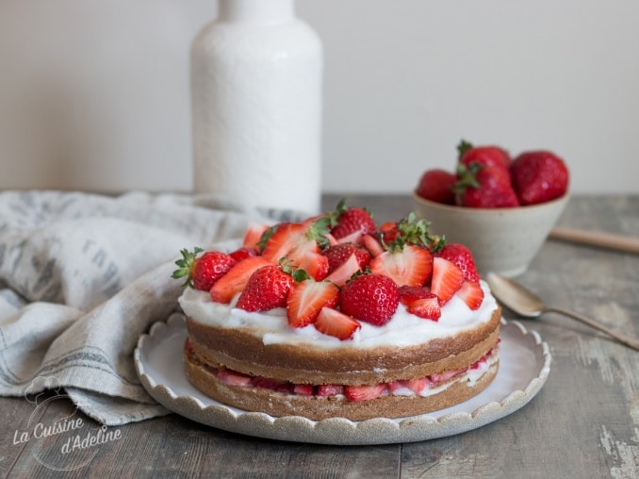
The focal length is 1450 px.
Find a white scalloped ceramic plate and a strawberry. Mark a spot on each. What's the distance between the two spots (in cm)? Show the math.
White scalloped ceramic plate: at (341, 430), depth: about 89.6 cm
Strawberry: at (300, 245), depth: about 98.6 cm
Difference across the image: about 11.7 cm
Depth difference = 98.6 - 89.6 = 9.0 cm
Distance = sqrt(difference across the image^2 + depth difference^2) = sqrt(11.7^2 + 9.0^2) = 14.8 cm
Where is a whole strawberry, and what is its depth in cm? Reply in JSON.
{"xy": [203, 268], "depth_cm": 96.7}
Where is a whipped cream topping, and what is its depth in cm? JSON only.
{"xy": [362, 339], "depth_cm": 90.0}
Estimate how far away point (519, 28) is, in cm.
149.3
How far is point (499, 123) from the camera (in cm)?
153.0
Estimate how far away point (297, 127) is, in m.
1.31
